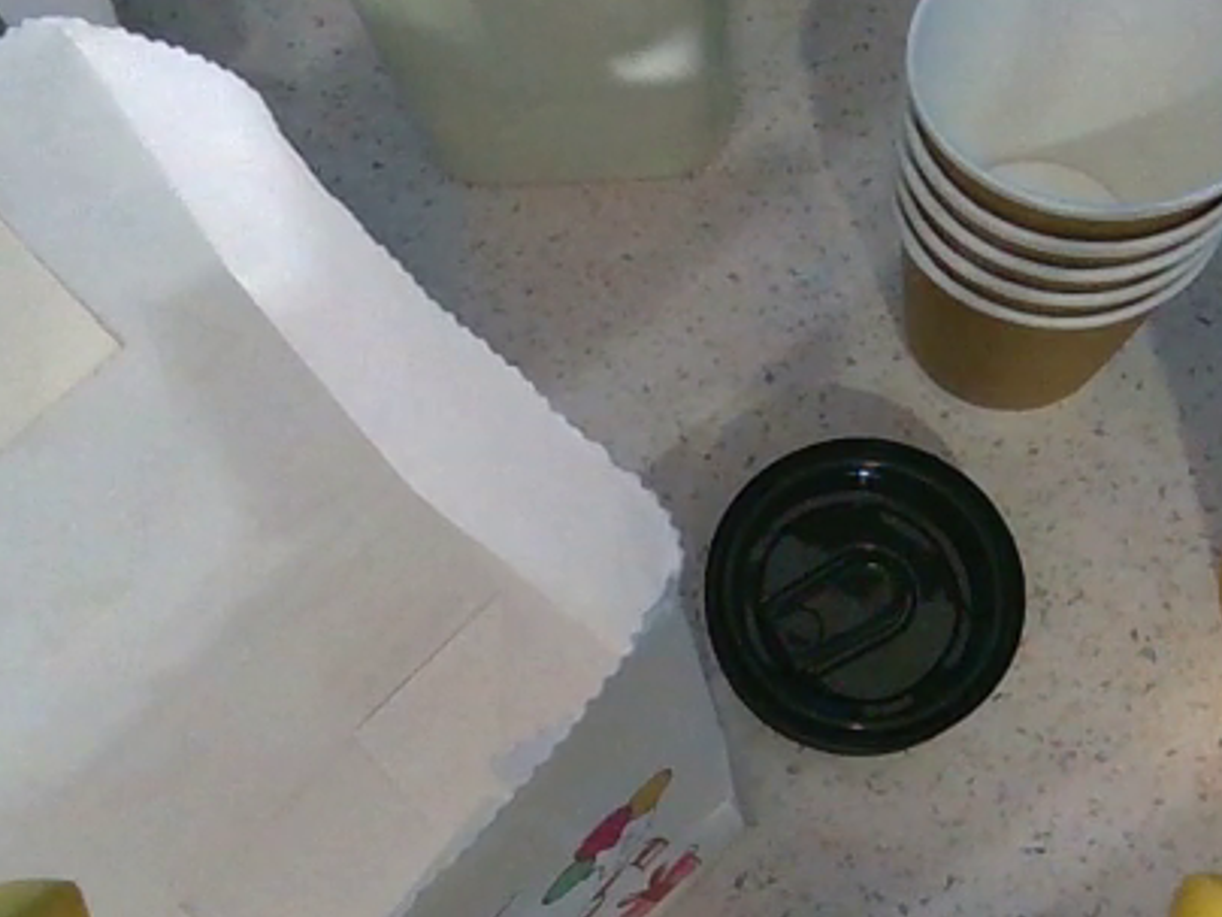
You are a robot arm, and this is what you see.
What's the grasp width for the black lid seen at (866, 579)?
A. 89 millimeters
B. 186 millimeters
A. 89 millimeters
